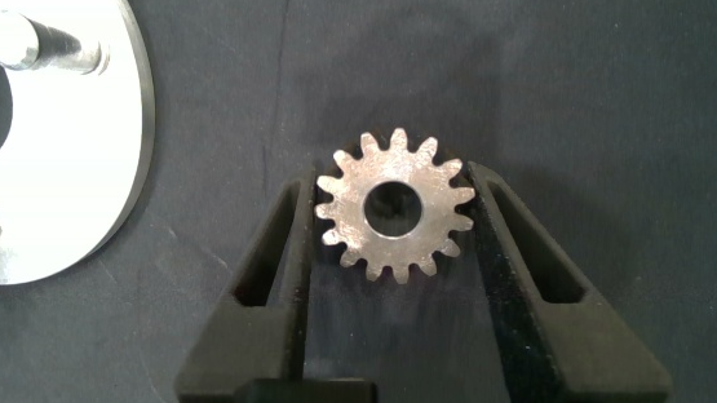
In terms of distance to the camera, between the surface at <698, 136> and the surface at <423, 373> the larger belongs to the surface at <423, 373>.
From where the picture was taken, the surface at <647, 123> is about 12.1 cm away.
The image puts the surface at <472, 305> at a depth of 14.1 cm.
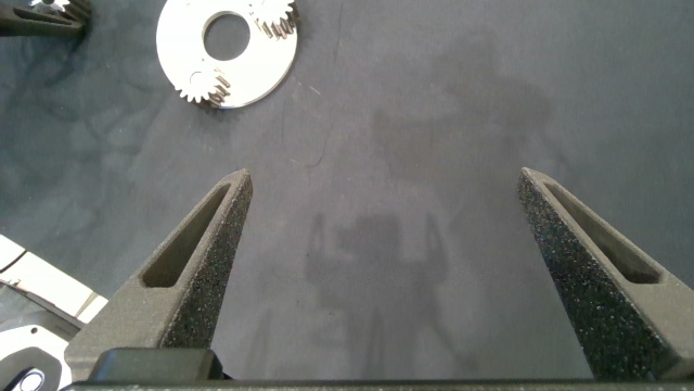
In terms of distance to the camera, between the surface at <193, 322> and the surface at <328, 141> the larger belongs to the surface at <328, 141>.
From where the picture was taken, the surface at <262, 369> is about 33.2 cm away.
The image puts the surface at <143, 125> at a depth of 34.8 cm.
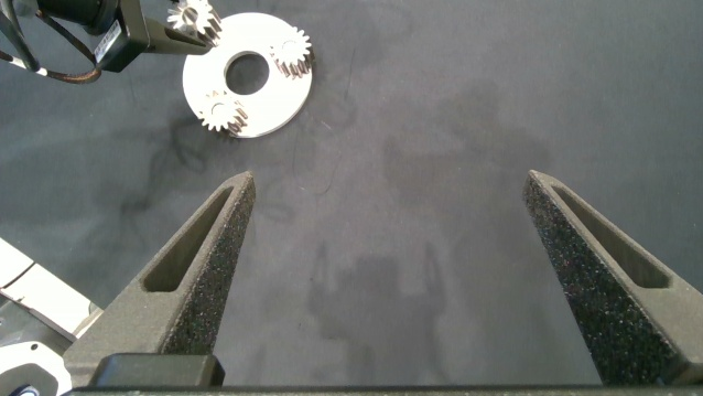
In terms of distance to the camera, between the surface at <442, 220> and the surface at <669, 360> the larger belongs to the surface at <442, 220>.
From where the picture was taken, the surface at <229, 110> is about 35.4 cm away.
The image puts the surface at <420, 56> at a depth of 37.6 cm.
